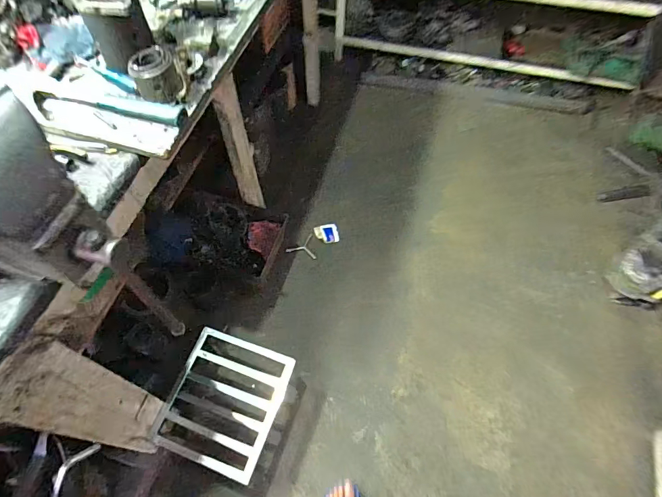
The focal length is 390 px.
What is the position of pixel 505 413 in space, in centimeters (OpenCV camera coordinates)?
(57.4, 54.8, 135.9)

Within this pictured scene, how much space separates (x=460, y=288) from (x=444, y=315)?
149 millimetres

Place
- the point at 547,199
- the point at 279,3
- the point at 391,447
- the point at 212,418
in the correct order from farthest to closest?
the point at 547,199
the point at 279,3
the point at 391,447
the point at 212,418

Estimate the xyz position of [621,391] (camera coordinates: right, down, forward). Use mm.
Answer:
(998, 497, 1446)

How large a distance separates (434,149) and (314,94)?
0.707 meters

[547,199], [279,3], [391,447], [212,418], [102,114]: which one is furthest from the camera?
[547,199]

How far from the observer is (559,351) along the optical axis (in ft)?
4.900

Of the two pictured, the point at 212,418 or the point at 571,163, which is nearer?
the point at 212,418

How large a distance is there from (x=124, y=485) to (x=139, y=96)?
40.69 inches

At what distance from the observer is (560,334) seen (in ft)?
5.026

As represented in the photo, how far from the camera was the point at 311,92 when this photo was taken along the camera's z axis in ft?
6.443

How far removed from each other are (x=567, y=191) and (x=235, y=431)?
1805 millimetres

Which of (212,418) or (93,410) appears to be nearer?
(93,410)

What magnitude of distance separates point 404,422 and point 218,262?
2.742 ft

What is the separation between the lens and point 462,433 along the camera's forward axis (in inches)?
51.02

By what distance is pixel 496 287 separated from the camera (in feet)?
5.373

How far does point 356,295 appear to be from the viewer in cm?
154.1

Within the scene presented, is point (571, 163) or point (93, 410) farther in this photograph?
point (571, 163)

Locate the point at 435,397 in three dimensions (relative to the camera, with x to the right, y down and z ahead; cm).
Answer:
(34.3, 49.7, 134.9)

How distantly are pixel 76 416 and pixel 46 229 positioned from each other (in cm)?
51.0

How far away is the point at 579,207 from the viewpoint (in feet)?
6.313

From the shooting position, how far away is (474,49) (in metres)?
2.175

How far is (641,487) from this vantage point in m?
1.270
